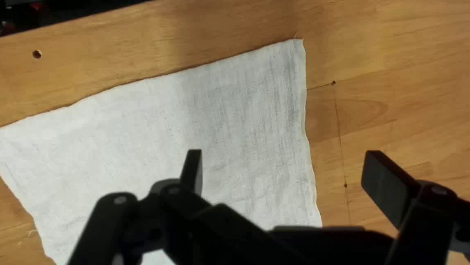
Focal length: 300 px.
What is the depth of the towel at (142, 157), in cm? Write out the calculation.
Physical span ~ 37.5 cm
Edge pixels: (2, 179), (304, 132)
Span in pixels = sqrt((304 - 2)**2 + (179 - 132)**2) = 306 px
Depth = focal length * physical span / span in pixels = 300 * 37.5 / 306 = 36.8 cm
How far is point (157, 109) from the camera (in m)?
0.359
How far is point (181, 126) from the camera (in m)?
0.368
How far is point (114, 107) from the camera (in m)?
0.352
